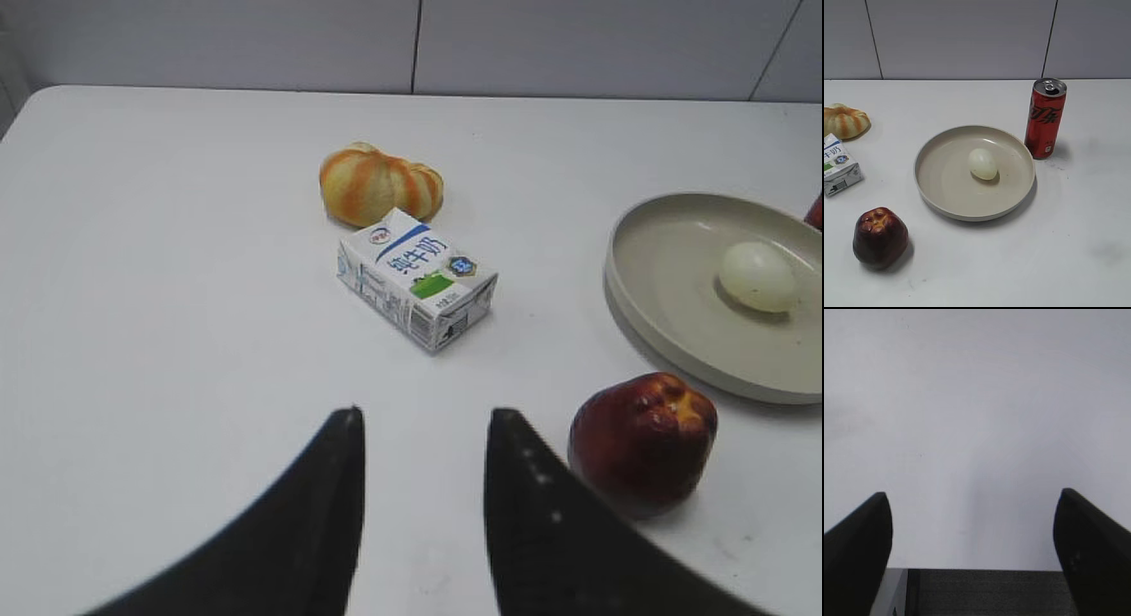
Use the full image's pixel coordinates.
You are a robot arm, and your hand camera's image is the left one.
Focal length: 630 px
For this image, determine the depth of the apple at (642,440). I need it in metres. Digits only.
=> 0.308
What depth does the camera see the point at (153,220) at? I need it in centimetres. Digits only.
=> 51.2
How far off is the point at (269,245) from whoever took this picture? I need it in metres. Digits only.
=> 0.497
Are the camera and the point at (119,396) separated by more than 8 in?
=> yes
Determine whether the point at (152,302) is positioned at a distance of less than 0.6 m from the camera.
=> yes
